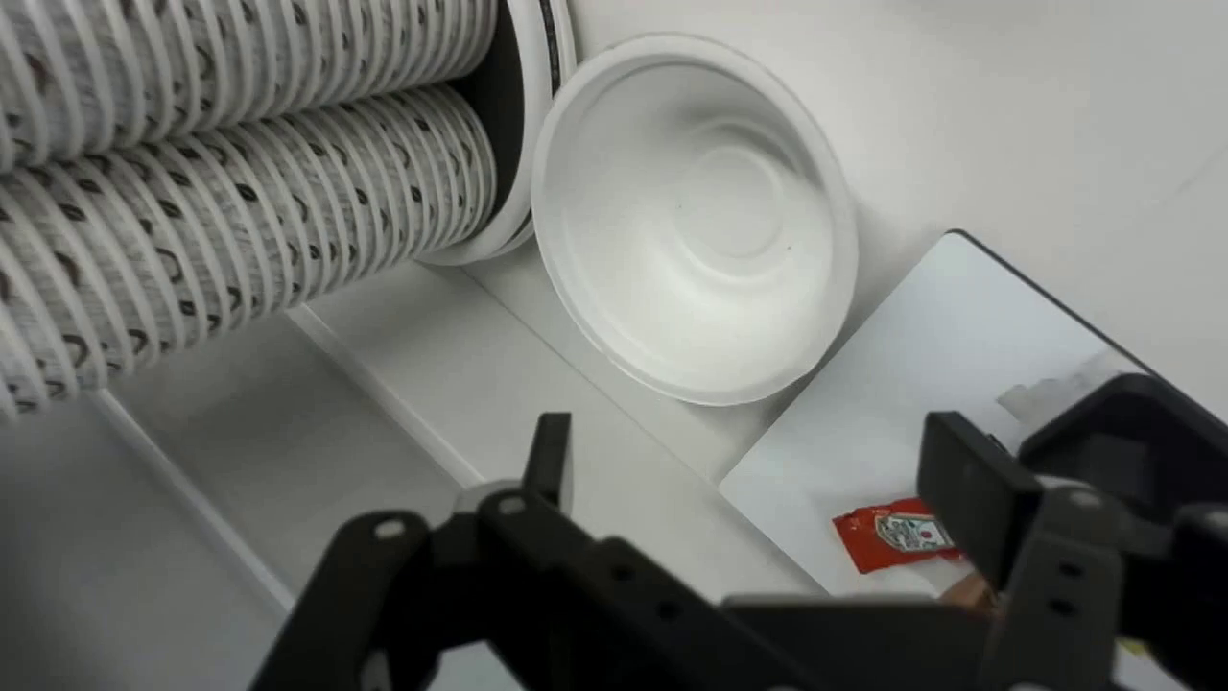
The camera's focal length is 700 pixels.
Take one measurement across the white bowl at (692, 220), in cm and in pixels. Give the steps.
True size ~ 16.2 cm
Edges: (618, 45), (770, 394)
Apparent size = sqrt((770 - 618)**2 + (394 - 45)**2) = 381 px
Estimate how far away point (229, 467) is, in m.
0.36
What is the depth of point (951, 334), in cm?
28.9
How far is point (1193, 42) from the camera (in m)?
0.21
